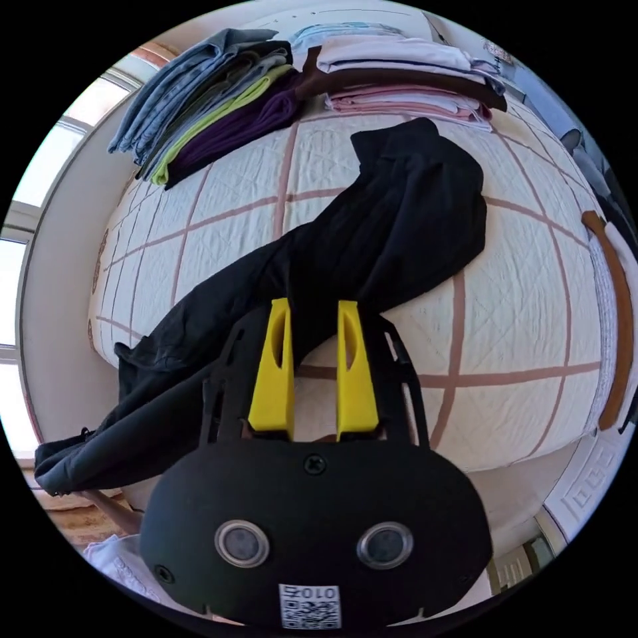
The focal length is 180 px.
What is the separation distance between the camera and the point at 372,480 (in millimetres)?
40

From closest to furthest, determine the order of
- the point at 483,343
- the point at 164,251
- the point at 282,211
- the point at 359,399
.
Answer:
the point at 359,399 → the point at 483,343 → the point at 282,211 → the point at 164,251

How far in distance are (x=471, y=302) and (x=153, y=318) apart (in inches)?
17.47

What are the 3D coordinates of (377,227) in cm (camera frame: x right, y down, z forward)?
(5.5, -9.0, 14.9)

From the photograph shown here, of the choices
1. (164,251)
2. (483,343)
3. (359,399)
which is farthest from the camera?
(164,251)

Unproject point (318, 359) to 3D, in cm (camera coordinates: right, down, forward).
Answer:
(0.1, 2.9, 16.9)

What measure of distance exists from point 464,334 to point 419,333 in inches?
1.68

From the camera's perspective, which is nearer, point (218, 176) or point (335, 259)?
point (335, 259)

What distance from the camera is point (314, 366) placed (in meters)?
0.170

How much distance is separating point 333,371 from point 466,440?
156 mm

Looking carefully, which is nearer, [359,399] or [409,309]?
[359,399]

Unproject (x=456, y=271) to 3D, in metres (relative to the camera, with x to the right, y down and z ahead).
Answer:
(0.125, -0.050, 0.136)

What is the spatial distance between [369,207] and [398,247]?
0.051 m

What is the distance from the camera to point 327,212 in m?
0.161

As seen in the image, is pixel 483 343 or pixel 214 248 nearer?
pixel 483 343

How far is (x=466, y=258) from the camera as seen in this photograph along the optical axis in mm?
133

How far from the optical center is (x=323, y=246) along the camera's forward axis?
0.157m

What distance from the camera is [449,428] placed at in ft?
0.436

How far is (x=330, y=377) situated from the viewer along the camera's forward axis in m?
0.166

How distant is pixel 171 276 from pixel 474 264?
398mm

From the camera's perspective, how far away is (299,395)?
17.3 cm

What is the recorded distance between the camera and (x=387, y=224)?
0.148 m
